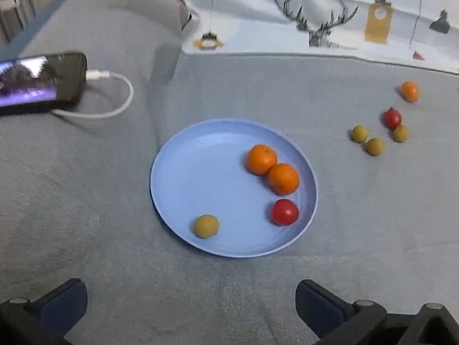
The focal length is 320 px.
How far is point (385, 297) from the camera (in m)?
0.310
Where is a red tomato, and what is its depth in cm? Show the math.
Position in the image: (285, 212)
Edge pixels: (284, 198), (284, 226)
Span in the image = 226 - 198 = 28 px
Real span ≈ 3.0 cm
Depth = focal length * real span / span in the image = 320 * 3.0 / 28 = 34.3 cm
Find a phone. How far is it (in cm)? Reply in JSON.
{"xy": [13, 87], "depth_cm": 24.8}
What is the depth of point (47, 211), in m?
0.230
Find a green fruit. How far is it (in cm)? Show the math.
Position in the image: (206, 226)
Edge pixels: (193, 226), (219, 226)
Span in the image = 219 - 193 = 26 px
Real span ≈ 2.8 cm
Depth = focal length * real span / span in the image = 320 * 2.8 / 26 = 34.5 cm
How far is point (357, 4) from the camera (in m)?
0.522
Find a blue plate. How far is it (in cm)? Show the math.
Position in the image: (194, 158)
Edge pixels: (150, 182), (317, 194)
Span in the image = sqrt((317 - 150)^2 + (194 - 182)^2) = 167 px
Real span ≈ 19.6 cm
Depth = focal length * real span / span in the image = 320 * 19.6 / 167 = 37.6 cm
